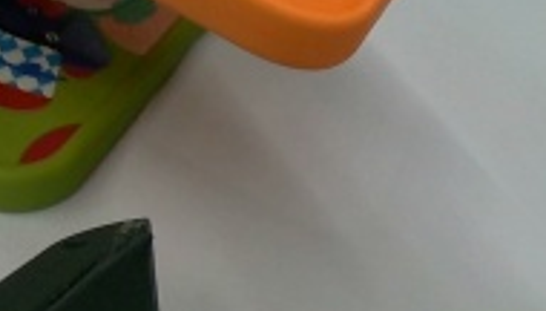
distance from camera to the spot at (257,197)?

about 179 mm

i need the depth for the spot at (498,128)

about 218 mm

What's the depth of the spot at (363,99) in this frame?

about 212 mm

Depth to the spot at (53,145), please.

about 163 mm

